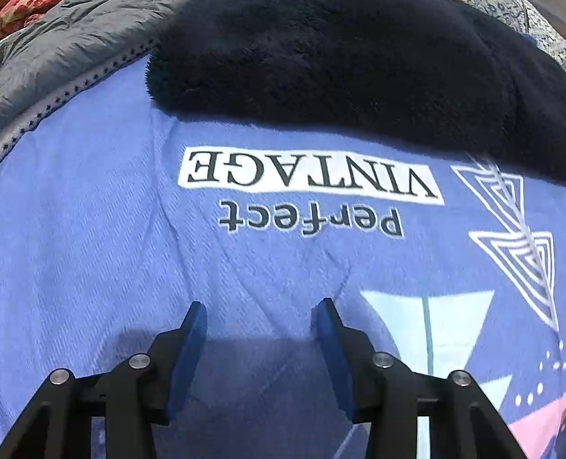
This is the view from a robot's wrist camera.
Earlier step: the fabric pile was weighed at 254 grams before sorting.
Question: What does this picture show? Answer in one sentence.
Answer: Two black gripper fingers are over a blue printed fabric, with a dark fuzzy fabric and other cloth items lying beyond it.

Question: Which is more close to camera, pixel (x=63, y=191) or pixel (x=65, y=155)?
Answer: pixel (x=63, y=191)

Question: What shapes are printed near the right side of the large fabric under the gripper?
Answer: Triangles, some striped and some solid

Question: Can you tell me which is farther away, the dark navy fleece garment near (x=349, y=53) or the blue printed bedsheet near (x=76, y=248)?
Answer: the dark navy fleece garment

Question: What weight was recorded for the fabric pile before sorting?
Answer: 254 grams

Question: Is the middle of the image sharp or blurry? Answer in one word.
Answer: Sharp

